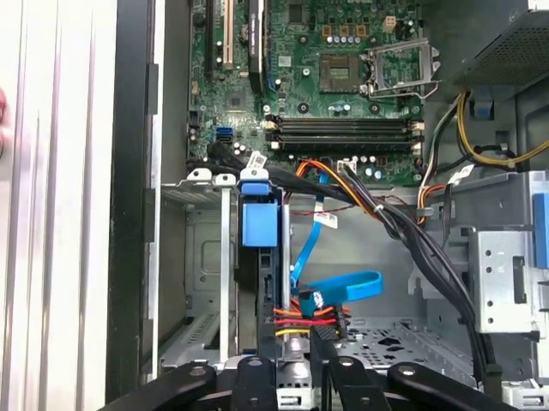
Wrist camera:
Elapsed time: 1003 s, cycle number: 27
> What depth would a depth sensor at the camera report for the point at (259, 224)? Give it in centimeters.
about 20.9 cm
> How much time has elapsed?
The elapsed time is 1003 s.
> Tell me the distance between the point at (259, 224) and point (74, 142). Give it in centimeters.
about 28.2 cm
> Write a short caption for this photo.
A robot gripper over an open computer case
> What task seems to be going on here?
Working inside an open desktop computer
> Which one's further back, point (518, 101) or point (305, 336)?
point (518, 101)
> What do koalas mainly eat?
Koalas mainly eat eucalyptus leaves.
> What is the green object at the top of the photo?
It is a computer motherboard.
